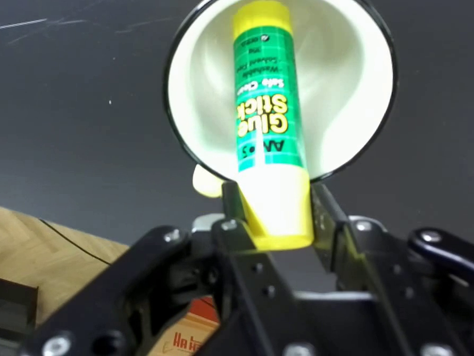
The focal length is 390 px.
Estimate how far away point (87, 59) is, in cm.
25.2
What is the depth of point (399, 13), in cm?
22.0
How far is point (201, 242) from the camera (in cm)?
12.6
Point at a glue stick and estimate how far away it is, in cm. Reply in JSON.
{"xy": [273, 178], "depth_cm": 15.8}
